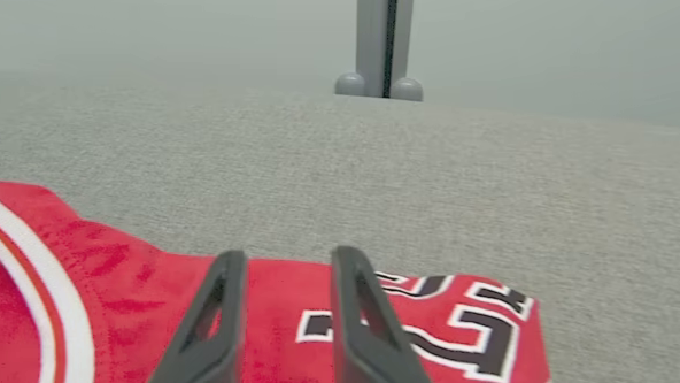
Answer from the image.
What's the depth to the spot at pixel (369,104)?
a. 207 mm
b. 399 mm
b. 399 mm
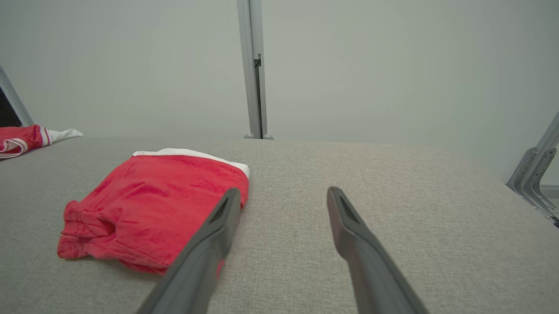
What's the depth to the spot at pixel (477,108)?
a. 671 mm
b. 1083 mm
a. 671 mm
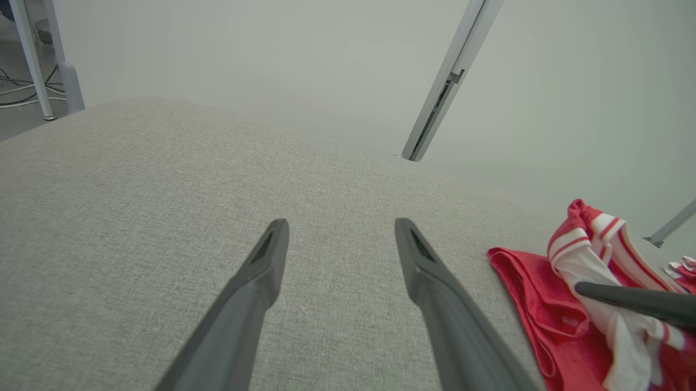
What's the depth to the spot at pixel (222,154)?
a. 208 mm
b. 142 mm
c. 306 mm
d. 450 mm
c. 306 mm
